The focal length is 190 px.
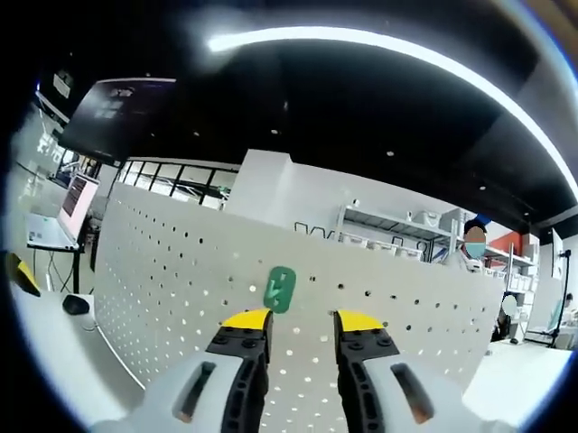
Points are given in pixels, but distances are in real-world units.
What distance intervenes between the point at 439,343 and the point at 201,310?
0.256m

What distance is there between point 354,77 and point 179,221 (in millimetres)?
2034

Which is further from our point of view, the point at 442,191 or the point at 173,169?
the point at 173,169

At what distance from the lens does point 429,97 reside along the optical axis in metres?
1.307

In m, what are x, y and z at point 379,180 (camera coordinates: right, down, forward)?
(1.295, -0.652, 2.862)

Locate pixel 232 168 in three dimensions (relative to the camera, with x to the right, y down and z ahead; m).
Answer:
(-1.373, -1.084, 3.642)

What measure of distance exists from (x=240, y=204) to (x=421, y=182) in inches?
111.69

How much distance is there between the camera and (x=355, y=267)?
0.161 meters

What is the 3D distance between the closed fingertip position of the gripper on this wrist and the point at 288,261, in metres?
0.052

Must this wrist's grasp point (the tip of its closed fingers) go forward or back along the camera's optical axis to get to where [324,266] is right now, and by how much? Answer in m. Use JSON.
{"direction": "forward", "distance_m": 0.038}

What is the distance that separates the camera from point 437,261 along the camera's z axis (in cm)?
239.4

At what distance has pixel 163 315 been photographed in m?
0.179

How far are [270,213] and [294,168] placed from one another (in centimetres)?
89.5

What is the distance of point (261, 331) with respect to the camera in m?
0.076

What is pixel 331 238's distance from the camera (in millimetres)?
2660

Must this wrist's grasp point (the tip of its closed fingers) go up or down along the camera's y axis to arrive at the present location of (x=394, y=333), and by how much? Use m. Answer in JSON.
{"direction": "down", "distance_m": 0.049}

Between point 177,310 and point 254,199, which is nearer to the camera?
point 177,310

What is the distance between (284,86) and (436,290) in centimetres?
232.3

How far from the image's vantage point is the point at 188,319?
17.3 centimetres

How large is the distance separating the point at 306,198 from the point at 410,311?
2740 millimetres

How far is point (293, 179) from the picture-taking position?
9.722 feet

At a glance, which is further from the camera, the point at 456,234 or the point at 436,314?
the point at 456,234

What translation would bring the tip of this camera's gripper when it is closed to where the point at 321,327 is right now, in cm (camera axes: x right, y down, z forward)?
(0.9, 4.1, 2.5)

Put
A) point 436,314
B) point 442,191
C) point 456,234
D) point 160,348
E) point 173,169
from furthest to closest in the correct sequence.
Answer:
point 173,169, point 442,191, point 456,234, point 160,348, point 436,314

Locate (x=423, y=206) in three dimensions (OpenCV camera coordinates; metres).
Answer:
(1.981, -0.241, 2.611)

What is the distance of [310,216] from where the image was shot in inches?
109.23

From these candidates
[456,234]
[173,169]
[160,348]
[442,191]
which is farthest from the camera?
[173,169]
